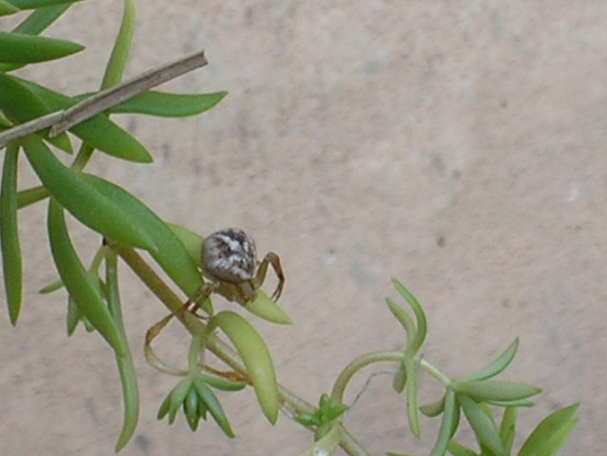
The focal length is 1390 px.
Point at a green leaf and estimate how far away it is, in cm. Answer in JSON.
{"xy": [122, 359], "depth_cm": 14.8}
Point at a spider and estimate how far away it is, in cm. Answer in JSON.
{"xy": [225, 277], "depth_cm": 14.6}
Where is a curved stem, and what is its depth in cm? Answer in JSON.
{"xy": [358, 367], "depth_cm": 15.6}
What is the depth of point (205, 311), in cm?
15.5
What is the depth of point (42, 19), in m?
0.158
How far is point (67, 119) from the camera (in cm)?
14.3
